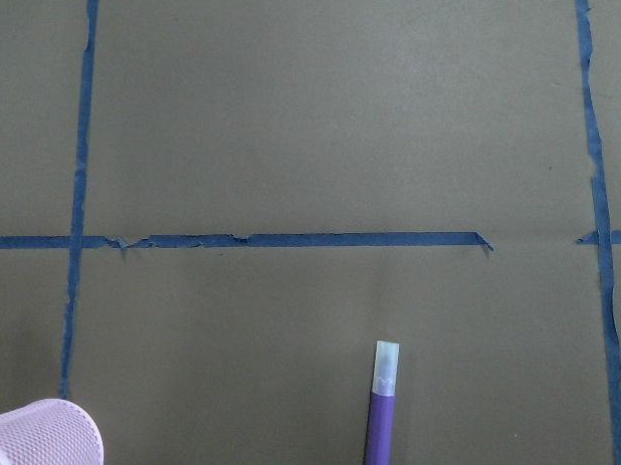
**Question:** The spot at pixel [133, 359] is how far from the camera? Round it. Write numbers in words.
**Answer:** thirty-five centimetres

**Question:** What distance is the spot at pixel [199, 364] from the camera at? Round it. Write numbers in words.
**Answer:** thirty-four centimetres

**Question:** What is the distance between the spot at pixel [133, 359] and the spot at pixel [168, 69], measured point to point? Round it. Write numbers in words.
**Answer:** twenty-three centimetres

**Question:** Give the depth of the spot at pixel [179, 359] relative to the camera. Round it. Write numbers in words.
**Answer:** thirty-five centimetres

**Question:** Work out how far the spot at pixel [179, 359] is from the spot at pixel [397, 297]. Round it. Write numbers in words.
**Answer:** seventeen centimetres

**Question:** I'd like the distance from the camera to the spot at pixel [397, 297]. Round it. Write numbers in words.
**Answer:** thirty-four centimetres

